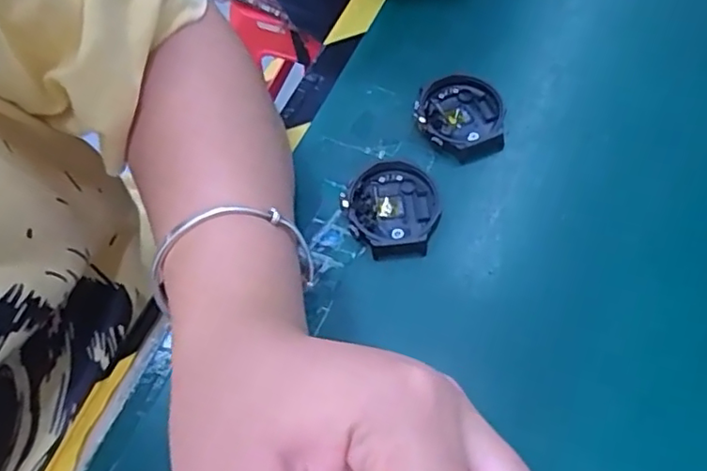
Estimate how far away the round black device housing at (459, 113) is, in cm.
33.2
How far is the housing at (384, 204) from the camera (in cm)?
30.5
